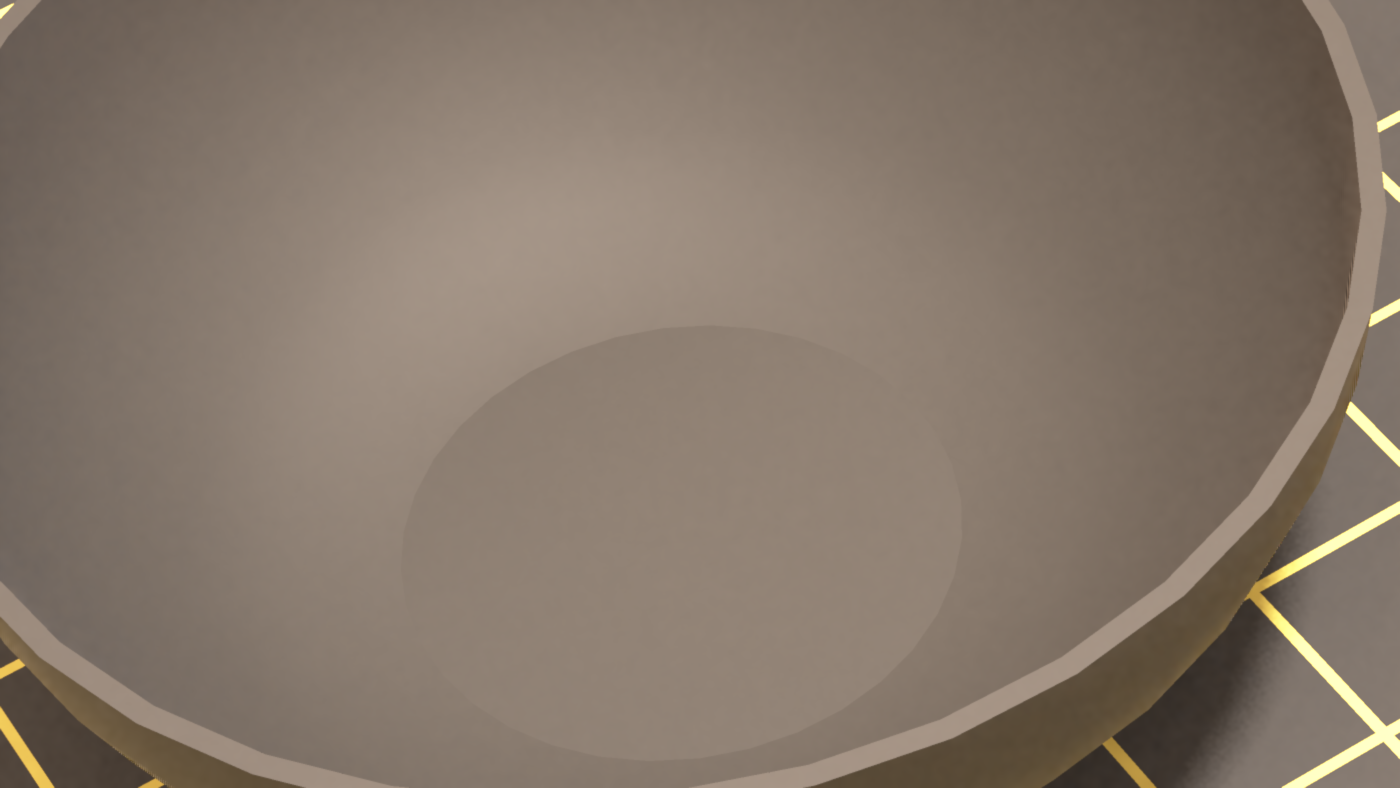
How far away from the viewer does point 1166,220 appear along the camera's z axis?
2.103 feet

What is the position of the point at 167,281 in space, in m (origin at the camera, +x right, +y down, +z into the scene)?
(-0.072, -0.015, 0.653)

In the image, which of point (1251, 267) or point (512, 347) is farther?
point (512, 347)

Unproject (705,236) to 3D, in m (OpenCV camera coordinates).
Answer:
(0.001, -0.022, 0.674)

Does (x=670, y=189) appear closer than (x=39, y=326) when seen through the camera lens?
No

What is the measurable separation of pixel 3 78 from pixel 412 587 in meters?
0.086

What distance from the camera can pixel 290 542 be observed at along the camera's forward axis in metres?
0.645

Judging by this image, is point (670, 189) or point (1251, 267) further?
point (670, 189)

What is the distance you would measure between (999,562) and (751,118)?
0.265ft

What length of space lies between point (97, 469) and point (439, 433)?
51 mm

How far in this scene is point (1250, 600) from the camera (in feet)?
2.066

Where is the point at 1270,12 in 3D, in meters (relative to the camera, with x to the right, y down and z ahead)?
(0.073, -0.049, 0.618)

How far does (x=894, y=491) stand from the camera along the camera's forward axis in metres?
0.643

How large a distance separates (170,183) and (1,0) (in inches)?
3.58

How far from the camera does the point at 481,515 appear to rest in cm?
64.9

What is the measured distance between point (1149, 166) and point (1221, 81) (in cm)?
1.8

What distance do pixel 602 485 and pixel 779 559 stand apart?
0.092ft

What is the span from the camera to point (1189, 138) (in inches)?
25.12

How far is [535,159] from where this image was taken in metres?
0.676

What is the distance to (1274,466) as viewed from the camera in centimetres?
55.7

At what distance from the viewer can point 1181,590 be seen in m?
0.546
